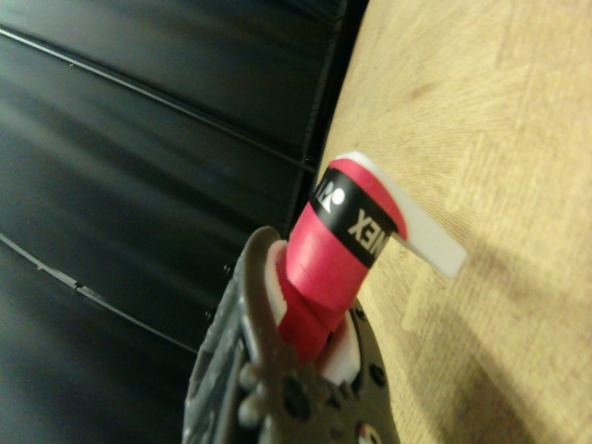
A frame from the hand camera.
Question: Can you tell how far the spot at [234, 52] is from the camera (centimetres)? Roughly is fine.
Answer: 71

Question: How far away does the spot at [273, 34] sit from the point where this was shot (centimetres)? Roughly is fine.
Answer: 70

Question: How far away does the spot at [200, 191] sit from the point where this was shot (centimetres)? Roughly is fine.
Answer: 72

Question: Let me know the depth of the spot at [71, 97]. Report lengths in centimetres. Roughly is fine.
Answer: 71

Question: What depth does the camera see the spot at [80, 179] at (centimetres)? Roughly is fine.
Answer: 71

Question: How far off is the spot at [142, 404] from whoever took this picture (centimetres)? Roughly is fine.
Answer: 66

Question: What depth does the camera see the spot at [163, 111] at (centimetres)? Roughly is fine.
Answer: 71

